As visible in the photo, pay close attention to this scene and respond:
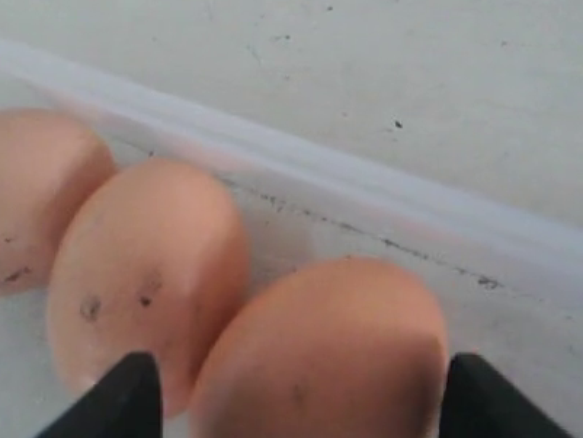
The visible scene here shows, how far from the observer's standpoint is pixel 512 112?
0.159 metres

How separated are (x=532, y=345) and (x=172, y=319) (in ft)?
0.243

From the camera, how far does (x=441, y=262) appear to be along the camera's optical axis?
0.159m

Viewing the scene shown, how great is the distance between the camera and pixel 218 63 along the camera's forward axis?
0.623 ft

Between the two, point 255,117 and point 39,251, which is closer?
point 39,251

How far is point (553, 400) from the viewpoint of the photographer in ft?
0.475

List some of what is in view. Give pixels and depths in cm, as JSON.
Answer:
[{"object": "end egg", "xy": [317, 396], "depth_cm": 11.4}]

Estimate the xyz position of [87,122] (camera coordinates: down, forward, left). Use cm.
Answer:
(-2.7, 20.2, 5.7)

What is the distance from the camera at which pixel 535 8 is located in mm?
162

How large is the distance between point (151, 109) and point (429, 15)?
0.077 m

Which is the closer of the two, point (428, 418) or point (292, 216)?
point (428, 418)

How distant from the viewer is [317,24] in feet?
0.596

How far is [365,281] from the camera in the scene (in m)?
0.124

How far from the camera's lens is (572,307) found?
5.79 inches

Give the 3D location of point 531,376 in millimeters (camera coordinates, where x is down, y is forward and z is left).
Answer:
(32, 147, -49)

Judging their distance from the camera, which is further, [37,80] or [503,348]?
[37,80]

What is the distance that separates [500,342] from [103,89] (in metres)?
0.126
